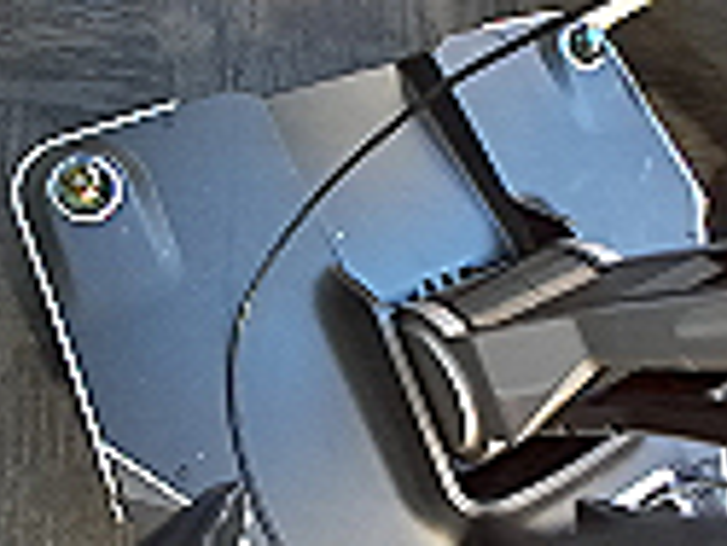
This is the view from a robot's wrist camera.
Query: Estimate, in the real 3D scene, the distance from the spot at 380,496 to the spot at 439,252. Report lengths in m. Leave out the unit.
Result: 0.228
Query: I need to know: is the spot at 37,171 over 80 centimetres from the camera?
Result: No
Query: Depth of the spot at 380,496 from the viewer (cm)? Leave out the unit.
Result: 40.7
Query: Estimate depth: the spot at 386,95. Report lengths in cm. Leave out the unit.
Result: 53.6
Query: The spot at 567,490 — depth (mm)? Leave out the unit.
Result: 443
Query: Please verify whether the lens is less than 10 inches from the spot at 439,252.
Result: No
